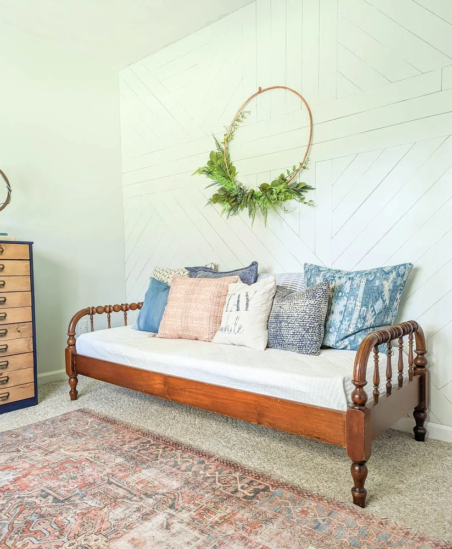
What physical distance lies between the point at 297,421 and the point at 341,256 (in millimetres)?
1156

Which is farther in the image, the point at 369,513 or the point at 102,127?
the point at 102,127

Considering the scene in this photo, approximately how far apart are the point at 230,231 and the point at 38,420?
181 centimetres

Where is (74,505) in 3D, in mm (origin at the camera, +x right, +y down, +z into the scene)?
(-569, 872, 1583)

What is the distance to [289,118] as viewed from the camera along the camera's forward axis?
281 cm

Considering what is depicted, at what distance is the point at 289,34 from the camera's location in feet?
9.21

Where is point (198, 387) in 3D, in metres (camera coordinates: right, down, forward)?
(-0.14, 0.59, 2.19)

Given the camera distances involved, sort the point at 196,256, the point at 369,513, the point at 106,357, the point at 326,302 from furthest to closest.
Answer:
the point at 196,256 → the point at 106,357 → the point at 326,302 → the point at 369,513

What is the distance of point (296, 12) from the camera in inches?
109

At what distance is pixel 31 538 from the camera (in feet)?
4.59

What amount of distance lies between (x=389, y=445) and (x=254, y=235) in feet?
5.26

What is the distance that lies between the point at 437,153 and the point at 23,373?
2827mm

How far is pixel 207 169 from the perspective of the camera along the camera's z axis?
322cm

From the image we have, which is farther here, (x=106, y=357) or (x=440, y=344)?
(x=106, y=357)

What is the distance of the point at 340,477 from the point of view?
1790 millimetres

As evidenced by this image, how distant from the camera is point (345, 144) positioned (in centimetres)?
255

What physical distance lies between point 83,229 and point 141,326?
1.21 m

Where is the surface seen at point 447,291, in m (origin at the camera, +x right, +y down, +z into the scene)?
(1.16, 0.09, 2.19)

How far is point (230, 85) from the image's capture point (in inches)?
125

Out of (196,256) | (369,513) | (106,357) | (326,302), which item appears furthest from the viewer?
(196,256)

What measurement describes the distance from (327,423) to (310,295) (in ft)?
2.39

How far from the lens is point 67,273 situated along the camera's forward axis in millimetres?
3592

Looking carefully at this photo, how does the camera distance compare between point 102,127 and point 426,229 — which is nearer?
point 426,229
